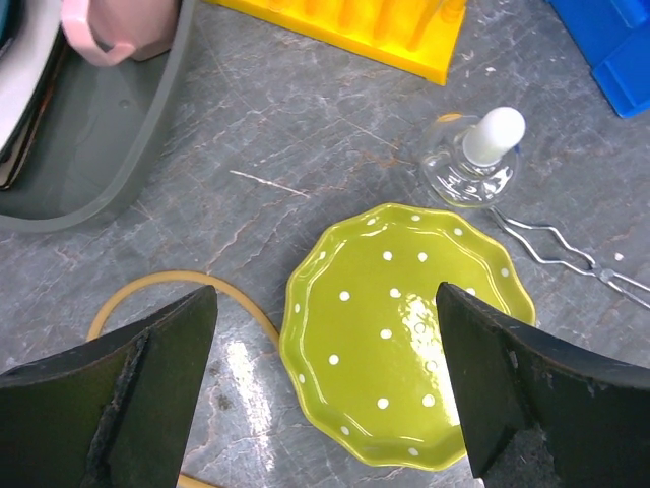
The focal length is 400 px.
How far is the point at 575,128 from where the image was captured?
0.364m

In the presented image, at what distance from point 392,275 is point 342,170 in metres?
0.099

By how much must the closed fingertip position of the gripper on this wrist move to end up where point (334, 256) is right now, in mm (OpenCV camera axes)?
(5, -10, 166)

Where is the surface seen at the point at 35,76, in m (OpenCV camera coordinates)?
(-0.227, -0.129, 0.302)

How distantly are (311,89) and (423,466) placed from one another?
313 mm

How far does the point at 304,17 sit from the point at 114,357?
0.347 m

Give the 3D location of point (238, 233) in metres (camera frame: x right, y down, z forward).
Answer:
(-0.076, -0.010, 0.324)

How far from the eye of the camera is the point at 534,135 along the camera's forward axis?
0.359m

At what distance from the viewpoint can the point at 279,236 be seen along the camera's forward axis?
326 millimetres

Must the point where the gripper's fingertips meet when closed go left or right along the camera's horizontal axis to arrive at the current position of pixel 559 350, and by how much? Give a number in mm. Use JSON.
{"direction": "right", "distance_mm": 51}

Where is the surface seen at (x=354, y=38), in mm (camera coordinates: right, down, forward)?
(21, -182, 347)

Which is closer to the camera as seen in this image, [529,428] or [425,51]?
[529,428]

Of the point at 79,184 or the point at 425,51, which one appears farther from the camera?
the point at 425,51

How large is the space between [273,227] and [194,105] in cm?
12.8

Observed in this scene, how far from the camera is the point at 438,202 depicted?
342mm

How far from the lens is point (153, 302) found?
1.015 ft

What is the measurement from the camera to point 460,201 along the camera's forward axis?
30.1cm

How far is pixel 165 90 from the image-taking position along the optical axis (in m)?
0.275

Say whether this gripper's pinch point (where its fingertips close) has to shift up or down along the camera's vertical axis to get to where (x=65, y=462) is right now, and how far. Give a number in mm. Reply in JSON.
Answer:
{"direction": "down", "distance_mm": 18}

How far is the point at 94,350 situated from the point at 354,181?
0.899ft

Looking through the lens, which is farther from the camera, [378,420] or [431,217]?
[431,217]

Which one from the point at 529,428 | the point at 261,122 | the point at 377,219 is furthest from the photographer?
the point at 261,122

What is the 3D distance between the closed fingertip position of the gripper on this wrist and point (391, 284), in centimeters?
17.5

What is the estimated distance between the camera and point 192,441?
294mm

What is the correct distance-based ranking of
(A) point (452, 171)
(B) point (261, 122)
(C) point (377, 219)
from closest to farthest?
(A) point (452, 171) → (C) point (377, 219) → (B) point (261, 122)

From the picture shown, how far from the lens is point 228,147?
33.7 cm

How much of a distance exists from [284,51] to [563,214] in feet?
0.941
